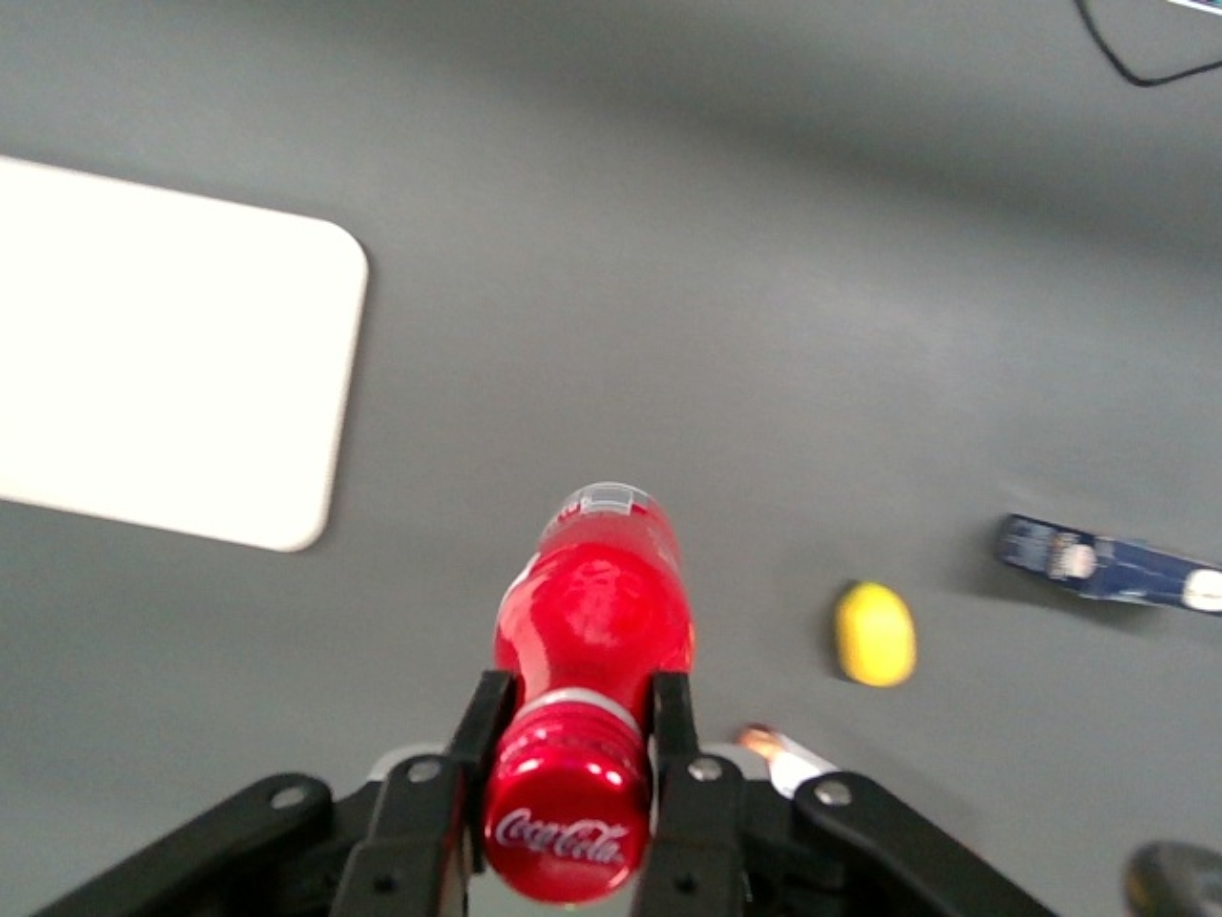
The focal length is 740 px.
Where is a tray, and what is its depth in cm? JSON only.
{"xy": [172, 373], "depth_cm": 56.9}
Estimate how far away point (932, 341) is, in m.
0.577
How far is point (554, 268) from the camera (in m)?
0.573
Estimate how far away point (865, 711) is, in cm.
59.2
